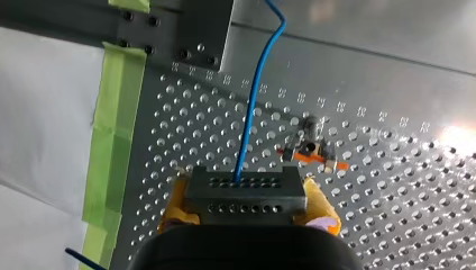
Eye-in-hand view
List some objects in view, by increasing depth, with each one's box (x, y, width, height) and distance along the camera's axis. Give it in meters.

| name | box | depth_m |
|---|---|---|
| black metal bracket | [0, 0, 234, 71] | 0.352 |
| green tape | [83, 44, 63, 224] | 0.379 |

